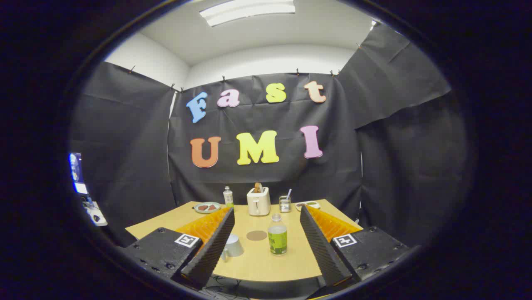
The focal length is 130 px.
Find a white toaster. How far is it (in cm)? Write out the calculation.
Location: (258, 201)
Opposite edges: (247, 202), (270, 200)
Size in the image = √((270 - 247)² + (202 - 200)²) = 23 px
True size ≈ 13.3 cm
Distance from the camera = focal length · true size / size in the image = 130 · 13.3 / 23 = 75.2 cm
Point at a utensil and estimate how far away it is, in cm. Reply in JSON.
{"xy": [289, 193], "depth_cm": 86.1}
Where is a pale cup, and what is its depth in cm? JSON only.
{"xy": [233, 245], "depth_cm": 32.9}
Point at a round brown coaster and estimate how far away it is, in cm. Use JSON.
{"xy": [256, 235], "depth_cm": 49.3}
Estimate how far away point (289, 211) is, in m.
0.78
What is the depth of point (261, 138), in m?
1.09
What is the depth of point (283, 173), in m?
1.04
